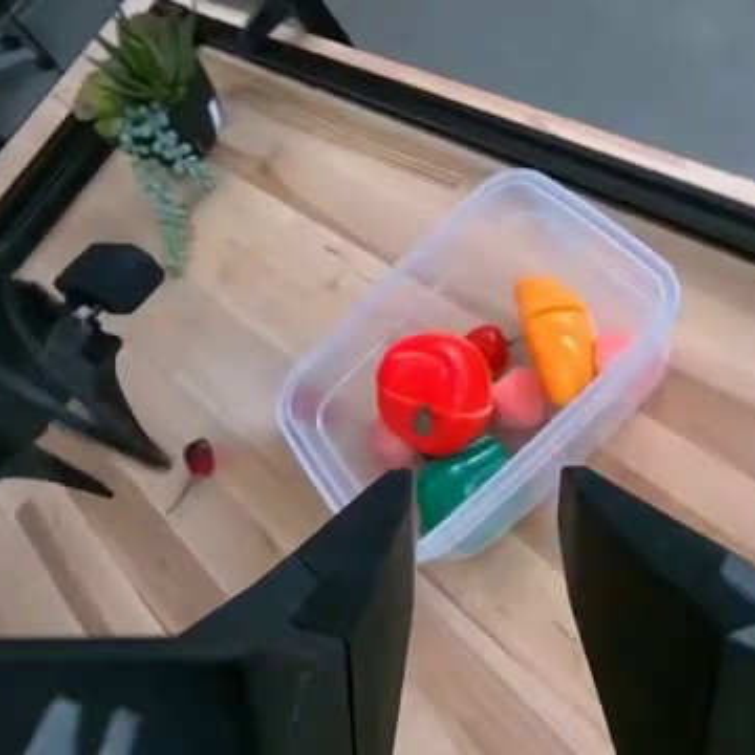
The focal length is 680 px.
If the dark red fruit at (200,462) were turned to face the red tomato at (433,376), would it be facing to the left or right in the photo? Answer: Right.
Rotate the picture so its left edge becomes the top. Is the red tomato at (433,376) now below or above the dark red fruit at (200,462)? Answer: Below.
